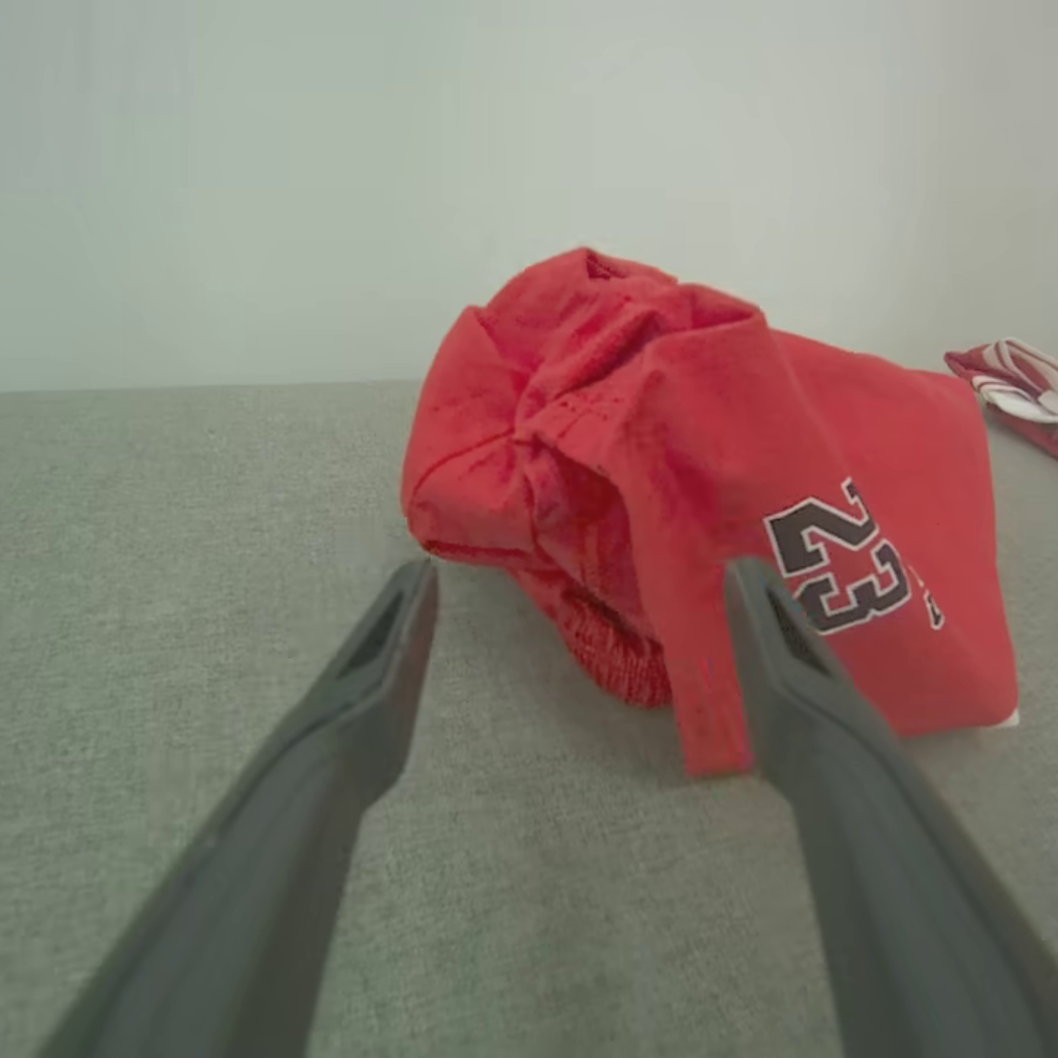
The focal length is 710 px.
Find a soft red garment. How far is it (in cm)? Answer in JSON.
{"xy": [653, 438], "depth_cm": 15.3}
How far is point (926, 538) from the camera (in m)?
0.213
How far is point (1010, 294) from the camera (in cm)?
70.2
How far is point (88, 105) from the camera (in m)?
0.391
